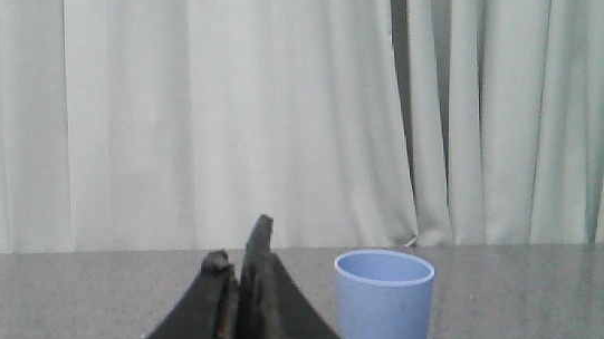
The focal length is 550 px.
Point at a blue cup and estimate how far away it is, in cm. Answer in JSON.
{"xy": [384, 283], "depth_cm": 40.6}
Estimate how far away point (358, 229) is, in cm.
85.1
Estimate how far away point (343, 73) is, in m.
0.802
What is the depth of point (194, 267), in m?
0.757
